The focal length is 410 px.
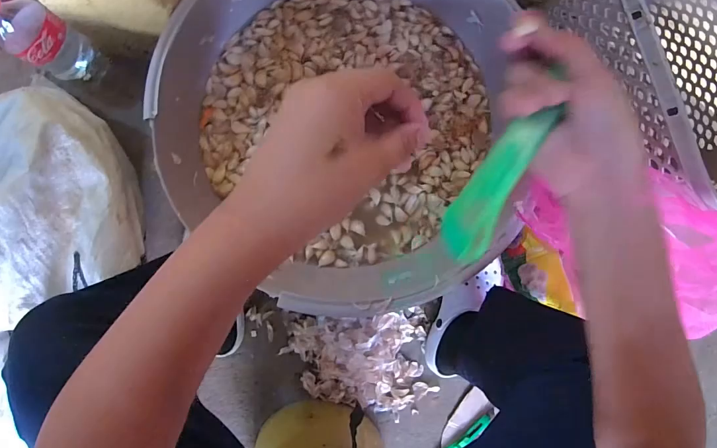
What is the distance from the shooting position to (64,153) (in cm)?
39.0

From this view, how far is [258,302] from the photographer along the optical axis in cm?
65.9

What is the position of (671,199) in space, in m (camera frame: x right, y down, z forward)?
(0.344, -0.033, 0.354)

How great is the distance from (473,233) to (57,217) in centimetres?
45.4

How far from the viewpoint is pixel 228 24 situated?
55.8 cm

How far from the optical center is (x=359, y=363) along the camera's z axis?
62.8 centimetres

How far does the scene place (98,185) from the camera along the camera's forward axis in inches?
16.05

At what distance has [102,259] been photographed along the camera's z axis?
1.270 feet

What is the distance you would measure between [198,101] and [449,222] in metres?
0.467

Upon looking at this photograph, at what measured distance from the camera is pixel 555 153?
201mm

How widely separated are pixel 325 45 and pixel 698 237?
582 mm

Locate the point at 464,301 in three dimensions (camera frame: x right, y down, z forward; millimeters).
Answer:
(171, 125, 637)

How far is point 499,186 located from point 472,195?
1.8cm

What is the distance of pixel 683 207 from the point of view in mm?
338

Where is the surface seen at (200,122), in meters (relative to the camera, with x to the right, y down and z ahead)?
(-0.235, -0.153, 0.565)

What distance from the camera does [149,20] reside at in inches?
17.60
